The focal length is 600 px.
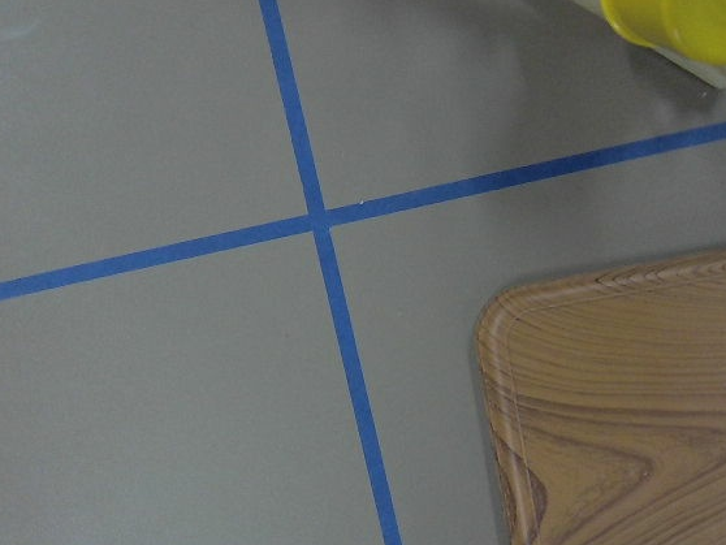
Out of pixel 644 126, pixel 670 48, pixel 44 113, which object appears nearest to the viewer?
pixel 670 48

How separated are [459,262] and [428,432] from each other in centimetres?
10.4

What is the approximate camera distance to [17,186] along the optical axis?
34.2cm

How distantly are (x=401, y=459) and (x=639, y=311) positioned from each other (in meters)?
0.163

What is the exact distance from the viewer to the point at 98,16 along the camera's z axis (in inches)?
13.48

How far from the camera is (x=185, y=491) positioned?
0.352m

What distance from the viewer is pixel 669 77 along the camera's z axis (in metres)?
0.365

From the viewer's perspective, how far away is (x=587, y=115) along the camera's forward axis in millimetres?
362

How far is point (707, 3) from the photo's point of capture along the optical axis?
26.7 cm

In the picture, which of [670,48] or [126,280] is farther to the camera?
[126,280]

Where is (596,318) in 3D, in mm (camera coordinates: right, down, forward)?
(134, 26, 350)

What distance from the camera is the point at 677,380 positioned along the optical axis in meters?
0.354

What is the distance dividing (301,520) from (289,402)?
2.84 inches

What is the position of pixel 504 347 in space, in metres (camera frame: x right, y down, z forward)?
(0.081, 0.043, 0.347)

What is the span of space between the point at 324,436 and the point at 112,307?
0.146 meters

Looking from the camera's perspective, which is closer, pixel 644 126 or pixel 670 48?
pixel 670 48

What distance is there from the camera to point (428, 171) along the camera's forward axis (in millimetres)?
357

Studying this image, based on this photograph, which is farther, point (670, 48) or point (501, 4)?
point (501, 4)

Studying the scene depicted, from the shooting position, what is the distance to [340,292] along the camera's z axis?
1.169 feet

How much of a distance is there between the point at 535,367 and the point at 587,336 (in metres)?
0.035

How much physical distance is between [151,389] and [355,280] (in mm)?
136

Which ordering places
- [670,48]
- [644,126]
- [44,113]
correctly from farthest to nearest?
1. [644,126]
2. [44,113]
3. [670,48]

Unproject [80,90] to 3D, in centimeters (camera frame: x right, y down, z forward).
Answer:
(-16.2, -10.4, 34.3)
